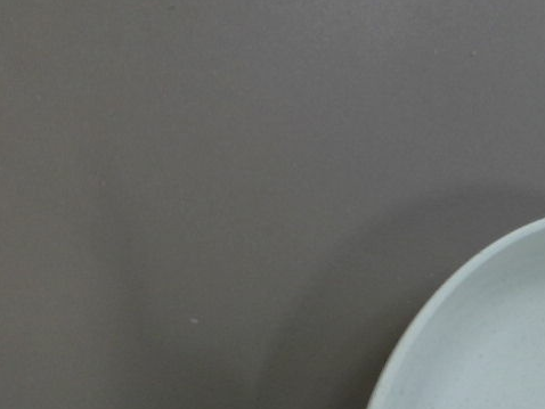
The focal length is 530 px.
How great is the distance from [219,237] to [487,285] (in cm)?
9.0

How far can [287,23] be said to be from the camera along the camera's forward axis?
0.188 meters

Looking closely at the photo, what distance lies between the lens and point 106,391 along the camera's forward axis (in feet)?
0.508

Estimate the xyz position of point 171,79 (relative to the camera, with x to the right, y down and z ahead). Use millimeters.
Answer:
(-32, -40, 174)

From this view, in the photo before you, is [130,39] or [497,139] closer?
[130,39]

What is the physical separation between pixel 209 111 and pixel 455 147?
92mm

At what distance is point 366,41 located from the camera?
0.194m

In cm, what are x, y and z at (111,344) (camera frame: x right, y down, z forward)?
(-4.7, 4.1, 15.7)

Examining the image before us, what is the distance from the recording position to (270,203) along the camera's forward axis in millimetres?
176

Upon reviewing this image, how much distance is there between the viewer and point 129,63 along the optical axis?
172 mm

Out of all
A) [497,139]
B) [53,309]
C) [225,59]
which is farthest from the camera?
[497,139]

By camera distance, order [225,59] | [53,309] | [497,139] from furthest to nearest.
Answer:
[497,139] > [225,59] > [53,309]

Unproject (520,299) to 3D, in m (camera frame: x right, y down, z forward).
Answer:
(0.085, 0.033, 0.177)

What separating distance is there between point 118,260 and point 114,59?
0.063 meters

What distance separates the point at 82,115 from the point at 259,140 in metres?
0.055

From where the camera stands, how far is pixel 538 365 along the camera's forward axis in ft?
0.578

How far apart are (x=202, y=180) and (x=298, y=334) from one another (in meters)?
0.059

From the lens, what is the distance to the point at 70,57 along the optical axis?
168 millimetres

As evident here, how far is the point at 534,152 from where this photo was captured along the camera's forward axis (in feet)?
0.669

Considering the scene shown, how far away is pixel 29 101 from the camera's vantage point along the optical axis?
16.3 cm

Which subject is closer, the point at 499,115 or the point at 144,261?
the point at 144,261

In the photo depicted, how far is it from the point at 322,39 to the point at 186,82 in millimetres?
51

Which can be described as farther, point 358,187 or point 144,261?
point 358,187
